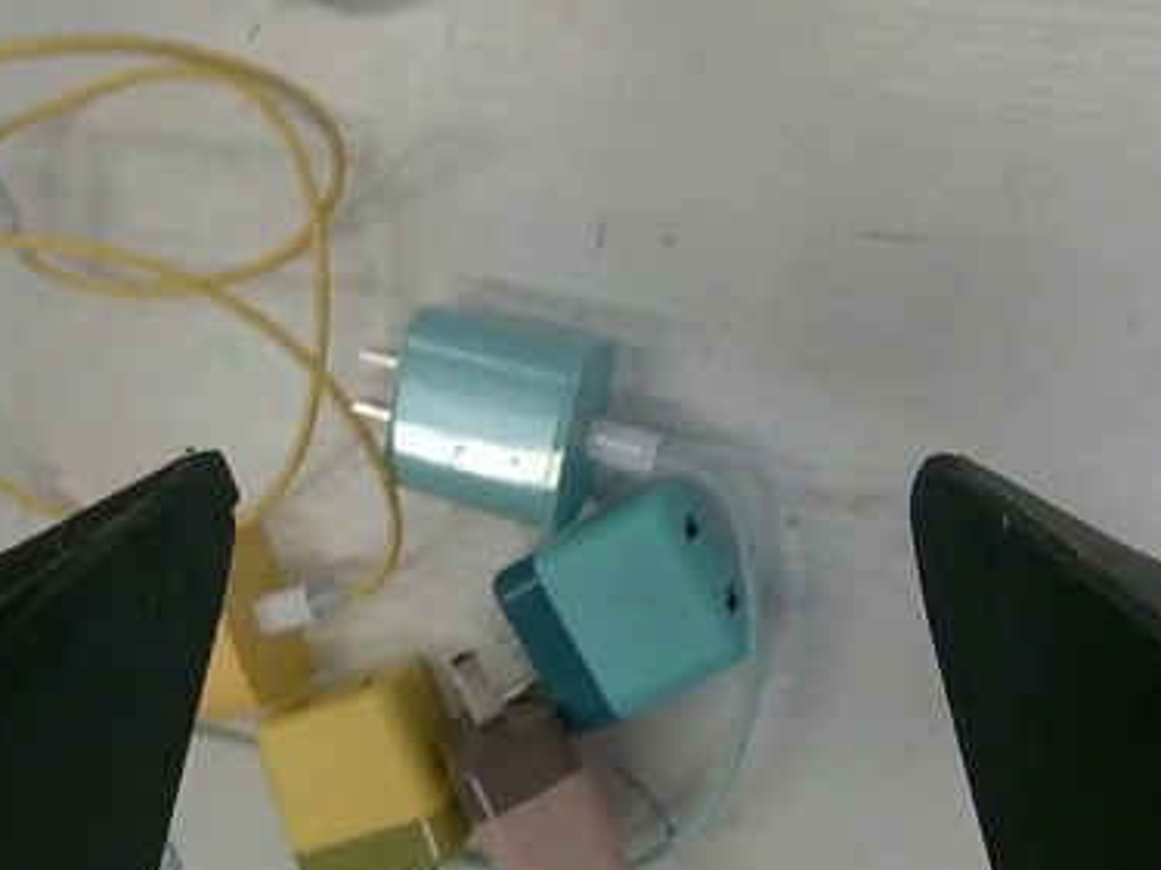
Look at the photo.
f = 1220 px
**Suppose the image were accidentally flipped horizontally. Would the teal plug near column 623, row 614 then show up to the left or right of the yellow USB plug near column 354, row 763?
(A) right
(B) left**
B

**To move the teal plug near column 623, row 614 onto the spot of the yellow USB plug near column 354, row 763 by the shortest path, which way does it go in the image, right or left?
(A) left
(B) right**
A

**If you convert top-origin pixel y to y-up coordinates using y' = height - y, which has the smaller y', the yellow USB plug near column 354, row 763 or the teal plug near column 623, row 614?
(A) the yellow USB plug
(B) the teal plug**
A

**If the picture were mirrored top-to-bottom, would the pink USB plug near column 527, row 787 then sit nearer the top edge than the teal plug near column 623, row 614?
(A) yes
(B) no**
A

